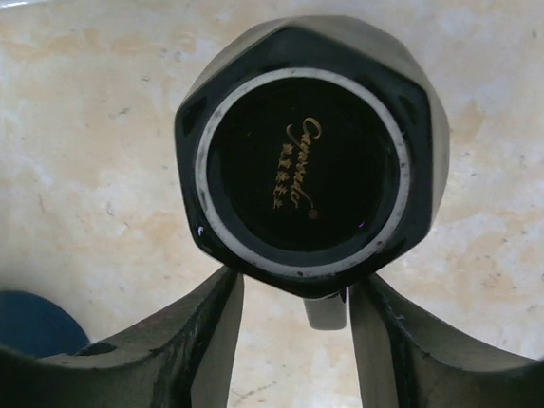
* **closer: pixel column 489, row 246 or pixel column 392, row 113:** Pixel column 392, row 113
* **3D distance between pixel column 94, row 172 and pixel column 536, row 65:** 21.9 centimetres
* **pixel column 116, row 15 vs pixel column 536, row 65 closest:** Pixel column 536, row 65
